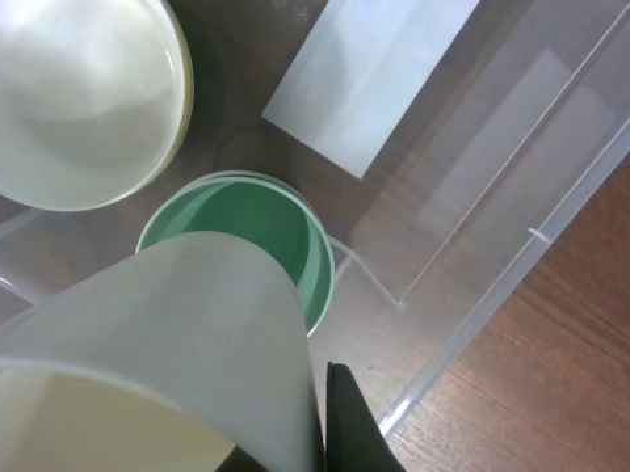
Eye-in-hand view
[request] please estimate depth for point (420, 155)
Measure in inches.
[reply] 11 inches.
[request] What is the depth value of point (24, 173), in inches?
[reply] 8 inches.
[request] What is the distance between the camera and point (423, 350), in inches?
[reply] 12 inches.
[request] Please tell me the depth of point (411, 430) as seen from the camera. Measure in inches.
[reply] 13 inches.
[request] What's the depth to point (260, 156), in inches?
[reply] 10 inches.
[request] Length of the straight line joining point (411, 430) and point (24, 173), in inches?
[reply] 12 inches.
